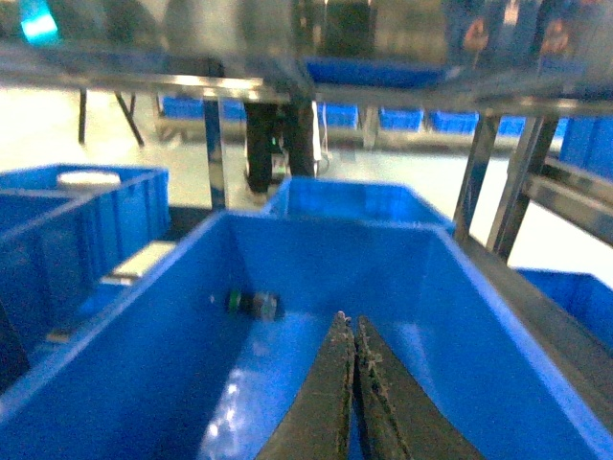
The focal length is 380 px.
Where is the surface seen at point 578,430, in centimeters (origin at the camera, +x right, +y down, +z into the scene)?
(15.9, 11.6, 22.7)

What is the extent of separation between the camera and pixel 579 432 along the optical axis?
226 mm

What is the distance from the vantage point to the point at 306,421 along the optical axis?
2.53 inches

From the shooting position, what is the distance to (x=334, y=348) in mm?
82

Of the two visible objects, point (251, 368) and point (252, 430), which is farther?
point (251, 368)

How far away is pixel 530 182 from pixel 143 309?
0.890 m

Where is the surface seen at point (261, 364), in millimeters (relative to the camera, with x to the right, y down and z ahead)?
(-69, 175, 522)

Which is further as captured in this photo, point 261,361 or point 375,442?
point 261,361

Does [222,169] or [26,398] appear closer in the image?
[26,398]

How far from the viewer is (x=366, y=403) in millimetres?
79

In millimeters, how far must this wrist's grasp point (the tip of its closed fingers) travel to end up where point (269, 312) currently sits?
530

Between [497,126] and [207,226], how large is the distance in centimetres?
72.4

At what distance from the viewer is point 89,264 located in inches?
25.43

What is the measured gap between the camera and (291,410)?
2.65 inches

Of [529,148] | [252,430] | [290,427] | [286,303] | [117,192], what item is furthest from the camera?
[529,148]

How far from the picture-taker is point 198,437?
40.7 cm

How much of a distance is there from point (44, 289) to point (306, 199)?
0.635 metres

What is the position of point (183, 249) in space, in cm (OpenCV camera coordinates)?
(-15.1, 1.5, 45.1)

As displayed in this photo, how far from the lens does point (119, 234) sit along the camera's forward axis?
80.0cm

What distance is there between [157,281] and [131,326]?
5.7cm

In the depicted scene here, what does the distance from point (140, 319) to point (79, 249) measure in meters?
0.347

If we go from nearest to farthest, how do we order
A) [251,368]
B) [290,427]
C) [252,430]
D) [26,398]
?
1. [290,427]
2. [26,398]
3. [252,430]
4. [251,368]

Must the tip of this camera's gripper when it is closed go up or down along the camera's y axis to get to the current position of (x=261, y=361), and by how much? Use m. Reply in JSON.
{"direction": "down", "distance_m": 0.150}

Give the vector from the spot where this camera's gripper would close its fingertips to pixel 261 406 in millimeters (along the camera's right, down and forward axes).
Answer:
(-68, 178, 350)

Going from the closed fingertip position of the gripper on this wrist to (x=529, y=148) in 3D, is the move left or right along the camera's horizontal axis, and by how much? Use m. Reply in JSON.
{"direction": "right", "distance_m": 0.498}

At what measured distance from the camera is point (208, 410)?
0.441 meters

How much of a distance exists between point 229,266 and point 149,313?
0.253m
